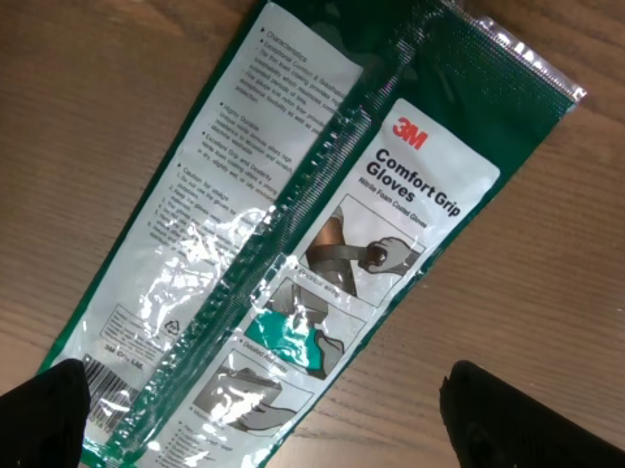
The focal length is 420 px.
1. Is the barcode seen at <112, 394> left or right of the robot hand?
left
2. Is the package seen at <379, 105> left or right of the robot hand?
right
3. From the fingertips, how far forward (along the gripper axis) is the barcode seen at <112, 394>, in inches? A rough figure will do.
4in
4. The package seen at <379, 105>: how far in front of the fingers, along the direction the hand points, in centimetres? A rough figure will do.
11cm
